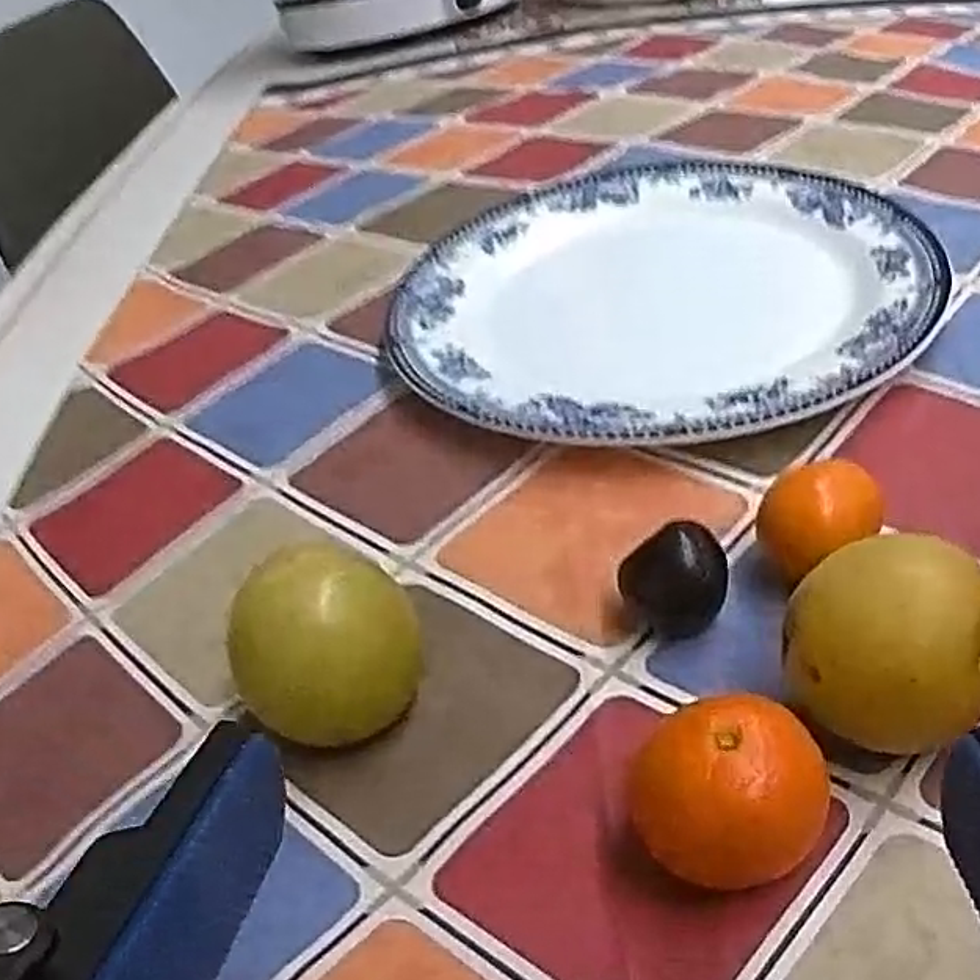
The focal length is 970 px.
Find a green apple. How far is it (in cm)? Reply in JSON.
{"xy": [322, 645], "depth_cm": 21.1}
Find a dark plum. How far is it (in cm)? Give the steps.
Pixel: (675, 577)
Edges: (632, 619), (722, 547)
Span in the image = sqrt((722 - 632)**2 + (619 - 547)**2) = 115 px
Actual span ~ 2.8 cm
Depth = focal length * actual span / span in the image = 970 * 2.8 / 115 = 23.6 cm
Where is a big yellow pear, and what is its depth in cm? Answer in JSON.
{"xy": [894, 640], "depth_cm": 18.5}
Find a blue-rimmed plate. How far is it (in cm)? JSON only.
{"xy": [667, 300], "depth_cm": 37.4}
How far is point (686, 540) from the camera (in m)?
0.237
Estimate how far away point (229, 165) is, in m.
0.616
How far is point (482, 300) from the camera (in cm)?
38.7
